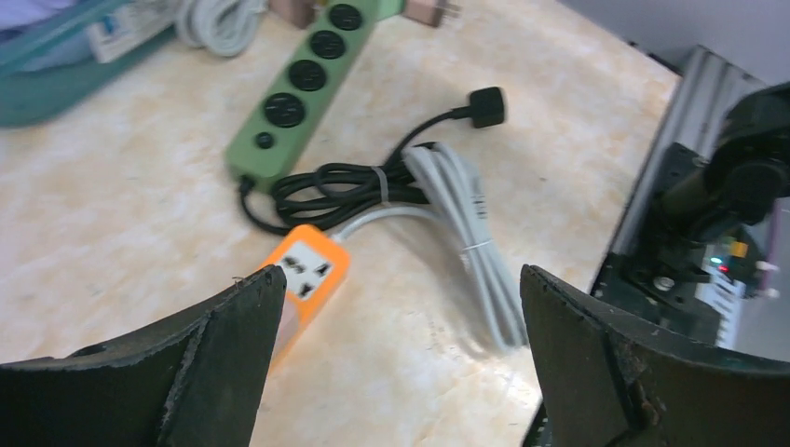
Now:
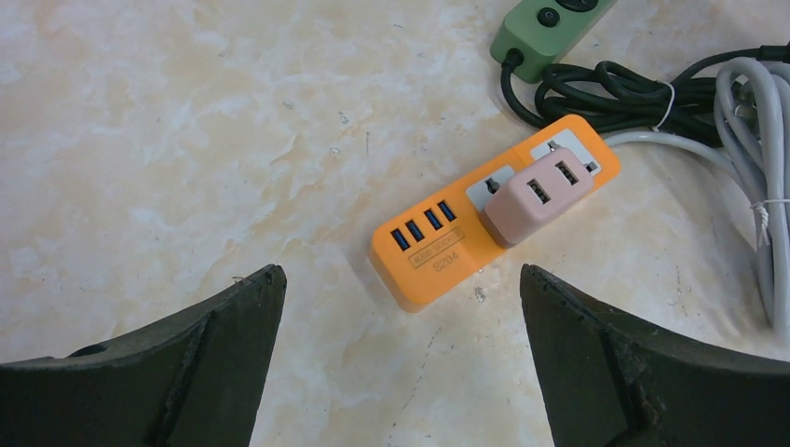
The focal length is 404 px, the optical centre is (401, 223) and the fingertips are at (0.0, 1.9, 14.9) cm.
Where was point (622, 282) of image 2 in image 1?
[385, 346]
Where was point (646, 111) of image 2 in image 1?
[367, 196]
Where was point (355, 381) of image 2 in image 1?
out of view
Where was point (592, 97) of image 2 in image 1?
[313, 202]
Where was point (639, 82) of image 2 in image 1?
[358, 171]
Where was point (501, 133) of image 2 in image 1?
[254, 251]
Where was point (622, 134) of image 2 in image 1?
[357, 219]
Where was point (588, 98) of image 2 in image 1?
[311, 205]
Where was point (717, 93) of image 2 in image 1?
[412, 170]
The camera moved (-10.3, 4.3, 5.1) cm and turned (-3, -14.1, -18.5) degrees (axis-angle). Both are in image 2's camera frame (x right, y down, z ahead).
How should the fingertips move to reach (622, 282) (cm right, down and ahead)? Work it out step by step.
Match in image 1: (385, 346)
Lens distortion: small
Corrected for the turn = (385, 346) rotated by (3, 14.1, 18.5) degrees = (448, 329)
Shift in x = 448 - 622 = -174 px
Pixels from centre = 448 - 401 = 47 px
Depth = (focal length * move right - pixels from centre * move ahead) / shift = (404 * (-10.3) - 47 * 5.1) / (-174) = (-4161.2 - 239.7) / (-174) = -4400.9 / (-174) = 25.3 cm
Right of the camera ≈ 14.0 cm
Down from the camera ≈ 3.7 cm
Offset = (right, down, depth) - fingertips = (14.0, 3.7, 25.3) - (0.0, 1.9, 14.9) = (14.0, 1.8, 10.4) cm
Would the fingertips close on that exact spot? no
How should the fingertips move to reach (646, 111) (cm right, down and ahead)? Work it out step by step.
Match in image 1: (367, 196)
Lens distortion: small
Corrected for the turn = (367, 196) rotated by (3, 14.1, 18.5) degrees = (480, 181)
Shift in x = 480 - 646 = -166 px
Pixels from centre = 480 - 401 = 79 px
Depth = (focal length * move right - pixels from centre * move ahead) / shift = (404 * (-10.3) - 79 * 5.1) / (-166) = (-4161.2 - 402.9) / (-166) = -4564.1 / (-166) = 27.5 cm
Right of the camera ≈ 16.9 cm
Down from the camera ≈ -7.7 cm
Offset = (right, down, depth) - fingertips = (16.9, -7.7, 27.5) - (0.0, 1.9, 14.9) = (16.9, -9.6, 12.6) cm
Would the fingertips close on that exact spot? no
